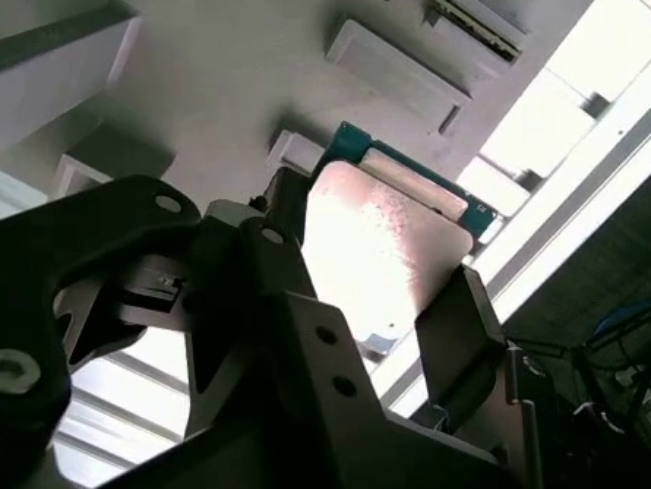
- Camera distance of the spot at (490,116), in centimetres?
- Estimated at 24 centimetres.
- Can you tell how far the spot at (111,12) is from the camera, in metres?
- Maybe 0.22 metres.
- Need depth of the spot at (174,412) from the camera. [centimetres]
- Approximately 33 centimetres.
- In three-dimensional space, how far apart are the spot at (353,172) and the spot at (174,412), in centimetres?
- Roughly 25 centimetres in a straight line.
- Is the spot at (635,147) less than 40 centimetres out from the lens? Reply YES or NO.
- YES
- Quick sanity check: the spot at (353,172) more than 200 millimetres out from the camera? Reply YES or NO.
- NO
